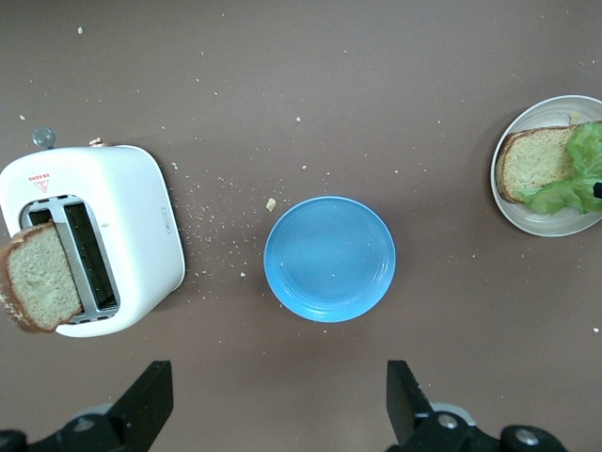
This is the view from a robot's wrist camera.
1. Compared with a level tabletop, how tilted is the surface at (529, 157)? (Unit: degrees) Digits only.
3
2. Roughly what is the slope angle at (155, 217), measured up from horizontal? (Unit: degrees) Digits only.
89
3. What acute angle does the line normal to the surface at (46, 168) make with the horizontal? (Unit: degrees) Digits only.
85
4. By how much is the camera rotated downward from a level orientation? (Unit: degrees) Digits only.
78
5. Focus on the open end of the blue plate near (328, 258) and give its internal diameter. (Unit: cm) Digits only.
18
